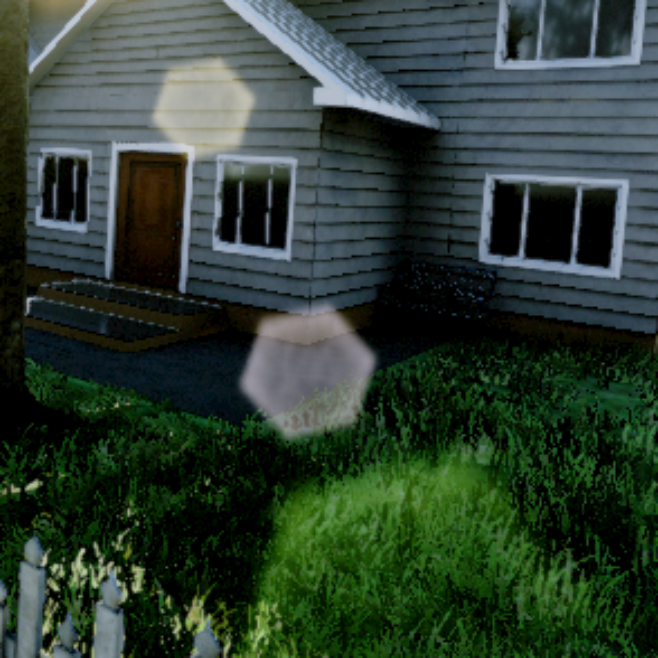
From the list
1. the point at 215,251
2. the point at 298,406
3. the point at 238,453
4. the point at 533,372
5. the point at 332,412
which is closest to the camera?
the point at 238,453

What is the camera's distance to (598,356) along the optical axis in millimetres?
10732

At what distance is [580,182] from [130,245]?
6.90 meters

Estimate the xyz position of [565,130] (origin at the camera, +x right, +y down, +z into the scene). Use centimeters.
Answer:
(343, -297, 1068)

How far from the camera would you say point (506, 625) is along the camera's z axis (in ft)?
12.2

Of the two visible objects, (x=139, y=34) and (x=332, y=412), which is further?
(x=139, y=34)

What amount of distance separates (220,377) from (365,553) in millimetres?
3864

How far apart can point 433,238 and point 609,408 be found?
174 inches

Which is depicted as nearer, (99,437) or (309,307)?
(99,437)

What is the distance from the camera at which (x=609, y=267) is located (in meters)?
10.8

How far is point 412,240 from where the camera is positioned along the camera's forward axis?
475 inches

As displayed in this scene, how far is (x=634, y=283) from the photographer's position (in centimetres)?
1062

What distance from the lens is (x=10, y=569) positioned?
4033 mm

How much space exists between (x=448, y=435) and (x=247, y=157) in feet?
16.7

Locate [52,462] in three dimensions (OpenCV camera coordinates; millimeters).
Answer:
(-2057, 961, 5293)

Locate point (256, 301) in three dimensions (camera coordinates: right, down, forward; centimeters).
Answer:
(-106, -43, 1010)

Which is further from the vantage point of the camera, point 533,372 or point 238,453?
point 533,372

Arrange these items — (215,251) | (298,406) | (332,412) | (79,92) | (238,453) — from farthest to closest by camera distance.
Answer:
(79,92)
(215,251)
(332,412)
(298,406)
(238,453)

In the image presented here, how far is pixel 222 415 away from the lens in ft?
22.5

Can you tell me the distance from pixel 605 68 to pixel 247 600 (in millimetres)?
9292

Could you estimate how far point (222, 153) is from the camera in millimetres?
10036

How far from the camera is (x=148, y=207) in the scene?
35.9ft

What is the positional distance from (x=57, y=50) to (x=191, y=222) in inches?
160
